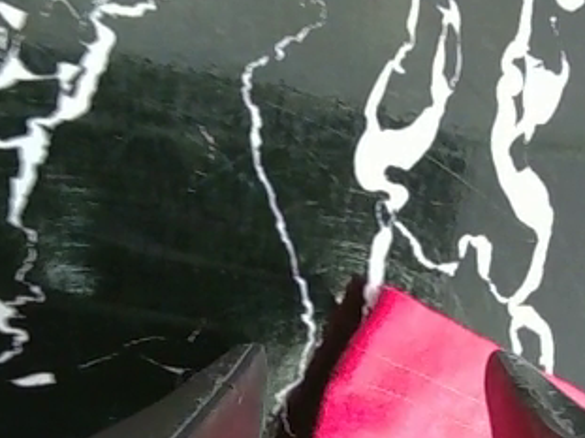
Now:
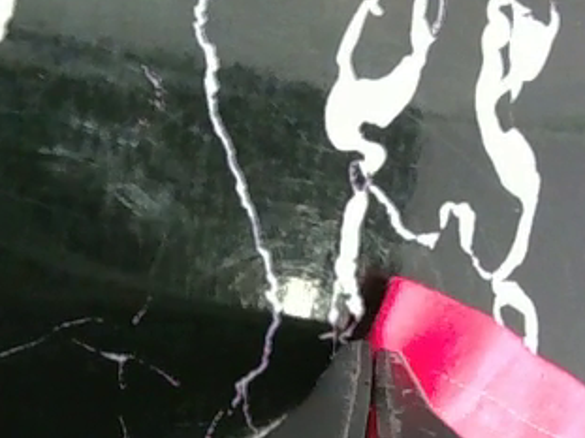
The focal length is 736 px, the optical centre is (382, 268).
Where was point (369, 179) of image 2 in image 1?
[394, 215]
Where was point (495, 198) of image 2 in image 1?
[511, 230]
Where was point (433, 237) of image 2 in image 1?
[453, 266]
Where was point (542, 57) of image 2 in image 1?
[554, 102]
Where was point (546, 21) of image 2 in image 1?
[557, 70]
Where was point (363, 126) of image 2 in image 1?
[389, 170]
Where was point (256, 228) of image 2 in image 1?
[294, 260]
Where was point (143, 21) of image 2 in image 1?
[200, 89]
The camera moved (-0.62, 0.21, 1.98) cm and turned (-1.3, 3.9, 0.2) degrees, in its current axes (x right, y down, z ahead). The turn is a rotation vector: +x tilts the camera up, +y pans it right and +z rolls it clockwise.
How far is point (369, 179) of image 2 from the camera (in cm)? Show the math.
In image 1: (394, 215)
Lens distortion: small
Corrected for the turn = (394, 215) rotated by (1.3, -3.9, -0.2) degrees = (344, 198)
Shift in x = 344 - 369 = -25 px
Pixels from centre = 344 - 382 = -38 px
Depth = (focal length * move right - pixels from centre * move ahead) / shift = (736 * (-0.62) - (-38) * 1.98) / (-25) = (-456.32 - (-75.24)) / (-25) = -381.08 / (-25) = 15.2 cm
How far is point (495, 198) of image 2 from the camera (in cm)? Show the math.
In image 1: (511, 230)
Lens distortion: small
Corrected for the turn = (511, 230) rotated by (1.3, -3.9, -0.2) degrees = (460, 213)
Shift in x = 460 - 495 = -35 px
Pixels from centre = 460 - 382 = 78 px
Depth = (focal length * move right - pixels from centre * move ahead) / shift = (736 * (-0.62) - 78 * 1.98) / (-35) = (-456.32 - 154.44) / (-35) = -610.76 / (-35) = 17.5 cm
